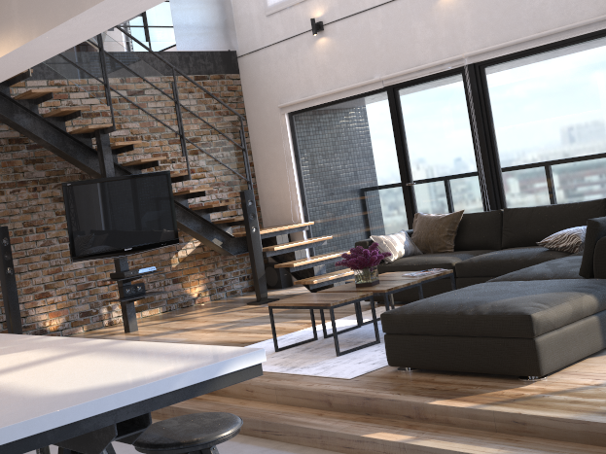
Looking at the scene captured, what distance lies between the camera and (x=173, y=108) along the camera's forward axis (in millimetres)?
8677

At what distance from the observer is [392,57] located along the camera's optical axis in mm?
8802

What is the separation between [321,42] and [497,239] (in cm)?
322

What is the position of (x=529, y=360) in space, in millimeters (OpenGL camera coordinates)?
(1106, -650, -4350)

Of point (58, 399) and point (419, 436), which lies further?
point (419, 436)

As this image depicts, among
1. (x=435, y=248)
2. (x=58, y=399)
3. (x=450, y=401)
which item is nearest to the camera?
(x=58, y=399)

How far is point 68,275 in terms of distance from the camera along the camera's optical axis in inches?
347

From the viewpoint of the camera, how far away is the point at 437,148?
8.67 m

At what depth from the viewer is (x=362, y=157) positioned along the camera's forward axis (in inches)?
370

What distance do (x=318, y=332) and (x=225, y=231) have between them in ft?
10.2

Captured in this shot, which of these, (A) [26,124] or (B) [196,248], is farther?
(B) [196,248]

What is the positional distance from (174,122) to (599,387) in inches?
220

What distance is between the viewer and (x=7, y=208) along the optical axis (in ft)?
27.6

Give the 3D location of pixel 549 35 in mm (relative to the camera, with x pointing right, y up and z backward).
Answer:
(2118, 1656, -7518)

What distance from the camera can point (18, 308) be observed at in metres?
8.01

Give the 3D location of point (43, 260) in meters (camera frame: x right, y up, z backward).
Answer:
(-2.63, -0.34, -8.62)

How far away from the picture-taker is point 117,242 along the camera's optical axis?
816 centimetres

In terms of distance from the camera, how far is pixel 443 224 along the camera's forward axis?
7842mm

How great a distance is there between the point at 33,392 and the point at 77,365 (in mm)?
323

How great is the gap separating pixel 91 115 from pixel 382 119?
3107 millimetres

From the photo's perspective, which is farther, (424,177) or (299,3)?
(299,3)

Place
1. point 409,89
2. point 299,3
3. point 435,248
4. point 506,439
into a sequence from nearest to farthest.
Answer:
point 506,439 < point 435,248 < point 409,89 < point 299,3

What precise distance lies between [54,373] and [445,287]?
16.9 ft
